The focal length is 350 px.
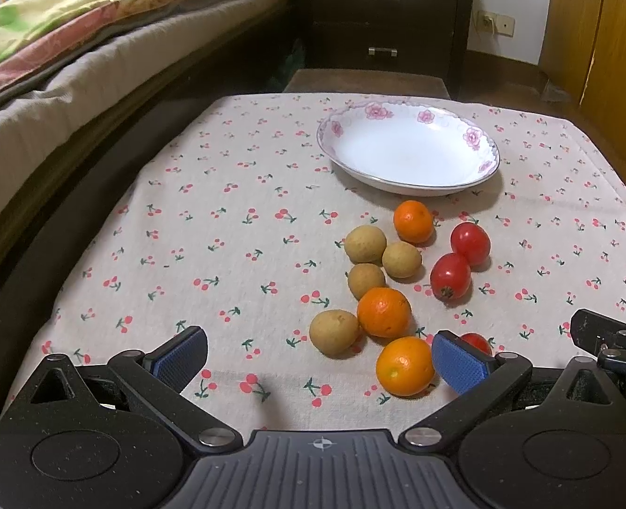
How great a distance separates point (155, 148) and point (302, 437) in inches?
15.68

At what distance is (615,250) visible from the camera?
9.86 inches

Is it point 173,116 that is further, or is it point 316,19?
point 316,19

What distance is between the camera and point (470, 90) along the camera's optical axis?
1.161 metres

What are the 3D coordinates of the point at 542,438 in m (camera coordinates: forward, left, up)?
(0.051, -0.045, -0.037)

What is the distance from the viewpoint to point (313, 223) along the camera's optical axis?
0.290 meters

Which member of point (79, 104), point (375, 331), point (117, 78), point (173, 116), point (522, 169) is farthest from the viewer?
point (173, 116)

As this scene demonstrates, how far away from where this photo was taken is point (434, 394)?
18.5 centimetres

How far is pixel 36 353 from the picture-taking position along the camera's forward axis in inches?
7.79

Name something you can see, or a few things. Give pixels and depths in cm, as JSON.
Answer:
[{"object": "bed", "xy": [66, 58], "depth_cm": 24.0}, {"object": "white flowered plate", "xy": [482, 147], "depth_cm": 32.8}, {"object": "low stool", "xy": [365, 81], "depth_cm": 55.0}, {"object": "cherry-print cloth", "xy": [230, 236], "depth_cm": 28.2}]

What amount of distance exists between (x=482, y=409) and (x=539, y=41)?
1694 mm

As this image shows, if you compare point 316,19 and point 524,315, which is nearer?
point 524,315

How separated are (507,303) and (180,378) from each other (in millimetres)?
221

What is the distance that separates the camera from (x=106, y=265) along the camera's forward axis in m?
0.258

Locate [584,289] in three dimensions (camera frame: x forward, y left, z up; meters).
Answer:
(0.227, -0.225, -0.030)

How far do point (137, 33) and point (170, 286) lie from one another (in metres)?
0.304

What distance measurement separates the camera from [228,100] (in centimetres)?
49.5

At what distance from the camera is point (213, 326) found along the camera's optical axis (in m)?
0.225
